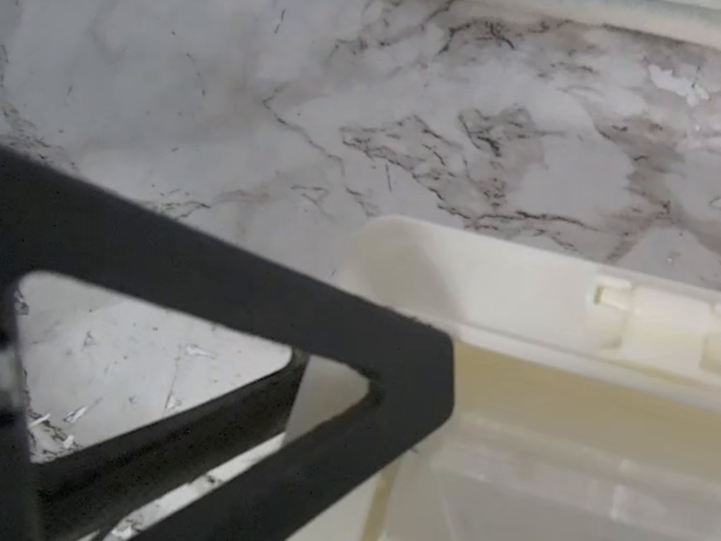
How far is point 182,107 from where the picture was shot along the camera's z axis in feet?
0.85

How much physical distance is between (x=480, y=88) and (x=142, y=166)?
0.401 feet

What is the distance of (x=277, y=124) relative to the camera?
0.793 feet

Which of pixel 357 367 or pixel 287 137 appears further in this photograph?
pixel 287 137

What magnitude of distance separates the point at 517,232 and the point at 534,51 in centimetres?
6.2

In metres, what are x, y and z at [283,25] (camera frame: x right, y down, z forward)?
(-0.023, -0.081, 0.256)

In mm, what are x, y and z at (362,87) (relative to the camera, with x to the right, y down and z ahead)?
(4, -58, 235)

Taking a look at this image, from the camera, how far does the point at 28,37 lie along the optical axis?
0.29 m

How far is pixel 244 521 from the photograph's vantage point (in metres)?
0.09

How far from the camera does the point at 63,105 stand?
0.28 m

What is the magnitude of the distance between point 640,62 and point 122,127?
0.607 ft

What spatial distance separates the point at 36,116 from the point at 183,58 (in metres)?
0.06

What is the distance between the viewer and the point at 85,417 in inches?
8.91

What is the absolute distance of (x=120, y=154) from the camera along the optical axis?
26.0cm

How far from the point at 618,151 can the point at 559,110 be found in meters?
0.02

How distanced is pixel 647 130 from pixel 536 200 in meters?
0.04

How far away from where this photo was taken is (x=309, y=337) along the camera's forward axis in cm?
9.2

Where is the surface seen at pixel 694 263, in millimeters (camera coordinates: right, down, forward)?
(101, -3, 173)

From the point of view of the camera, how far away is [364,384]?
0.11 meters
